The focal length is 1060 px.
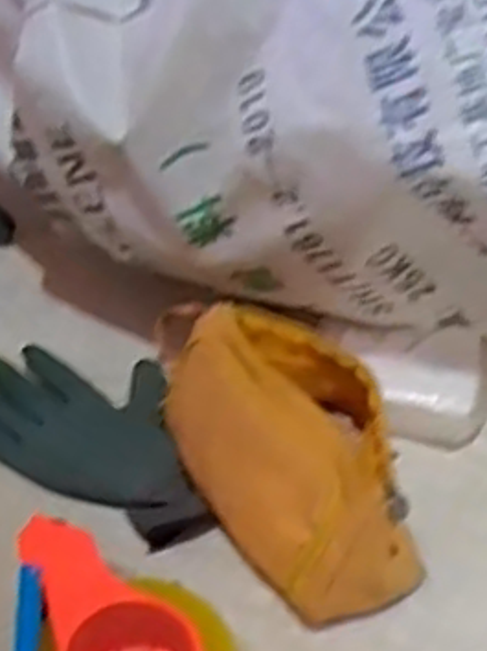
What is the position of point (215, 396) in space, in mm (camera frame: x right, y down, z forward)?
(-18, 46, 675)

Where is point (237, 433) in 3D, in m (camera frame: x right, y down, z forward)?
(-0.004, 0.067, 0.658)

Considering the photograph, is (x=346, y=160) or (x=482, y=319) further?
(x=482, y=319)

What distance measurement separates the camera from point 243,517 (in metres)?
0.650

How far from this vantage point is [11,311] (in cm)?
85.5

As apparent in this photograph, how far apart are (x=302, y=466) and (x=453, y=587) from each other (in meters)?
0.126

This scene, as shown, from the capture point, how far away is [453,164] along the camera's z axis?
2.027ft

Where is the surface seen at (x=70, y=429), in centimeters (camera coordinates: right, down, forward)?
(-12.4, 7.4, 74.8)

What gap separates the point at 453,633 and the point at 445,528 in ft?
0.260

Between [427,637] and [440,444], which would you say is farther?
[440,444]

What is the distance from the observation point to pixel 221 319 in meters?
0.680

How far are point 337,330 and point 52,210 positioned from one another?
0.747 feet

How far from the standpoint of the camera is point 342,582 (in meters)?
0.603

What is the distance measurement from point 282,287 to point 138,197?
11.3 cm

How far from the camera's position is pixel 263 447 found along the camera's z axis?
0.645m

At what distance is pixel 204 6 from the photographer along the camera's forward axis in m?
0.648

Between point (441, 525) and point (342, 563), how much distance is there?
0.118m

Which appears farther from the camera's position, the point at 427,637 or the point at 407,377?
the point at 407,377

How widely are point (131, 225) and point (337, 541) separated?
0.272 metres

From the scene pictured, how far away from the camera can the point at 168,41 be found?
66.9cm

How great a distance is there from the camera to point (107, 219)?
29.38 inches
